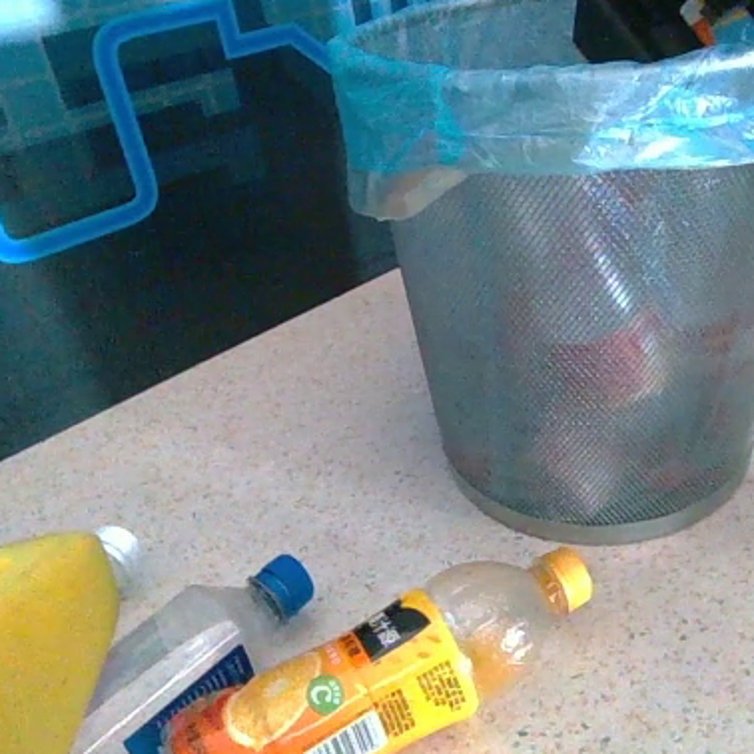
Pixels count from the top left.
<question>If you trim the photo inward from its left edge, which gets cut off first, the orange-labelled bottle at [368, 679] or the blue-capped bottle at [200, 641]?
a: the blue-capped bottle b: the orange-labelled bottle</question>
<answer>a</answer>
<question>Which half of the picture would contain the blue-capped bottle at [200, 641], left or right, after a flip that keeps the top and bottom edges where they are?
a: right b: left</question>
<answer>a</answer>
